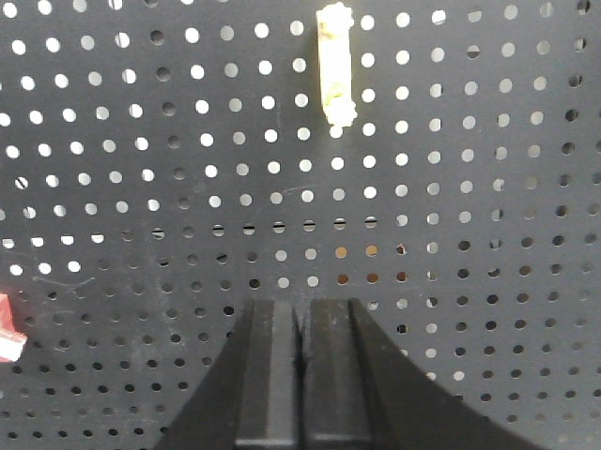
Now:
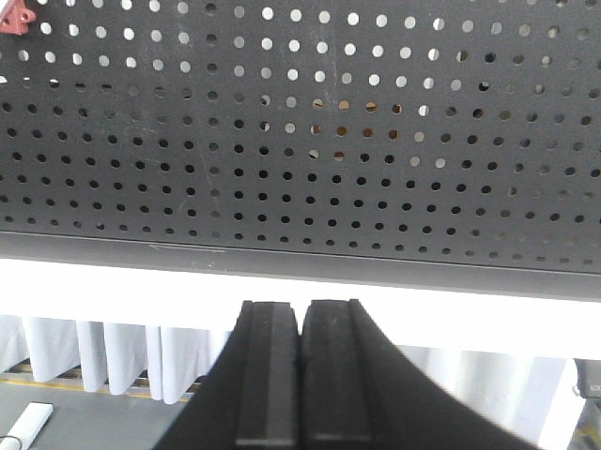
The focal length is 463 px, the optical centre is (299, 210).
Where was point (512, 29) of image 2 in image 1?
[502, 282]
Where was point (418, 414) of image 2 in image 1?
on the gripper
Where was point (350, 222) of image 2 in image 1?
out of view
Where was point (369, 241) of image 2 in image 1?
out of view
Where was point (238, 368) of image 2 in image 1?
on the gripper
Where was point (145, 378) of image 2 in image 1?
out of view
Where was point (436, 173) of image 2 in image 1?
hidden
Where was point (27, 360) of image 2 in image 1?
out of view
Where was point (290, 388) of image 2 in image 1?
on the gripper
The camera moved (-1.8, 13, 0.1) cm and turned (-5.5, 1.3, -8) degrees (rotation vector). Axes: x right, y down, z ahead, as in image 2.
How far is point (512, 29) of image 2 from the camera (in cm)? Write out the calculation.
Match in image 1: (502, 282)
Lens distortion: small
Corrected for the turn = (502, 282) rotated by (5.5, -1.3, 8) degrees = (478, 263)
Parallax in y = 263 − 29 = 234 px
Pixels from centre = 263 − 210 = 53 px
Depth = (focal length × move down − pixels from centre × move ahead) / parallax = (463 × 13 − 53 × 0.1) / 234 = (6019 − 5.3) / 234 = 6013.7 / 234 = 25.7 cm
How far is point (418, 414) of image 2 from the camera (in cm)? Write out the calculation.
Match in image 1: it moves with the camera, so can't triangulate
Estimated depth ≈ 6.8 cm
